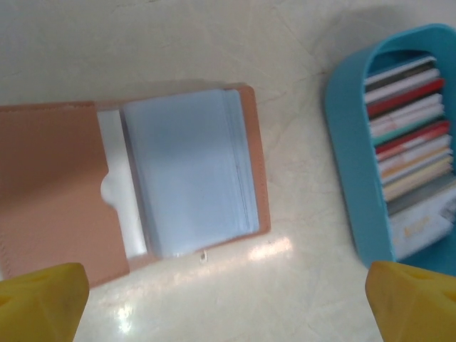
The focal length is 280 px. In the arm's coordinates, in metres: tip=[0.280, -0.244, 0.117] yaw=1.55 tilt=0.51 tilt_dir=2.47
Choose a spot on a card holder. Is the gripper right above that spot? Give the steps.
Card holder: at (178, 178)
Spot straight below the gripper: (180, 221)
Error right in the picture ≈ -0.001 m
Error up in the picture ≈ 0.027 m
Picture right, in the arm's axes = (cos(yaw), sin(yaw)) = (cos(1.55), sin(1.55)) = (0.021, 1.000)
Picture up, in the arm's axes = (-sin(yaw), cos(yaw)) = (-1.000, 0.021)
Move = error right · picture right + error up · picture up = -0.001 · (0.021, 1.000) + 0.027 · (-1.000, 0.021) = (-0.027, 0.000) m
Goal = tip + move = (0.280, -0.244) + (-0.027, 0.000) = (0.253, -0.244) m
Length of the move = √((-0.027)² + 0.000²) = 0.027 m
Lined up (within 0.02 m)? 0.027 ≥ 0.02, so no
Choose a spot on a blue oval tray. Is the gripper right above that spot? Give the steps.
Blue oval tray: at (353, 185)
Spot straight below the gripper: (180, 221)
Error right in the picture ≈ 0.125 m
Error up in the picture ≈ 0.018 m
Picture right, in the arm's axes = (cos(yaw), sin(yaw)) = (cos(1.55), sin(1.55)) = (0.021, 1.000)
Picture up, in the arm's axes = (-sin(yaw), cos(yaw)) = (-1.000, 0.021)
Move = error right · picture right + error up · picture up = 0.125 · (0.021, 1.000) + 0.018 · (-1.000, 0.021) = (-0.015, 0.125) m
Goal = tip + move = (0.280, -0.244) + (-0.015, 0.125) = (0.265, -0.119) m
Length of the move = √((-0.015)² + 0.125²) = 0.126 m
Lined up (within 0.02 m)? 0.126 ≥ 0.02, so no
